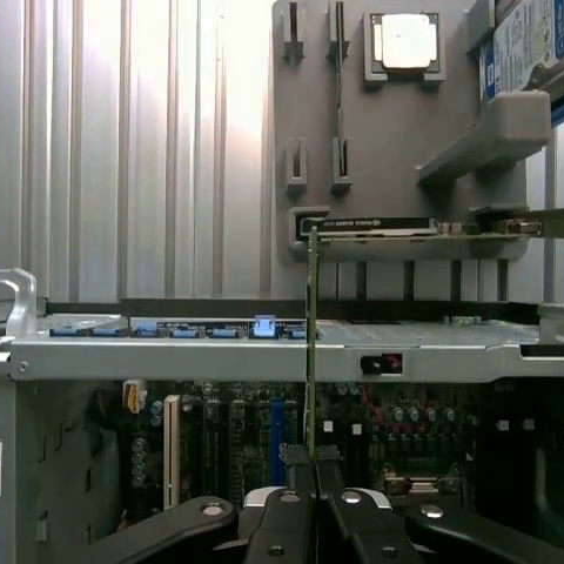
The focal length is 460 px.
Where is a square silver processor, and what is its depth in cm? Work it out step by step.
Position in the image: (409, 34)
Opposite edges: (381, 41), (436, 41)
Size in the image = 436 - 381 = 55 px
True size ~ 4.5 cm
Depth = focal length * true size / size in the image = 460 * 4.5 / 55 = 37.6 cm
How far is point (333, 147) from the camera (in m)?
0.36
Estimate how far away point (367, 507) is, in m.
0.10
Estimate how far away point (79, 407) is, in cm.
29.0
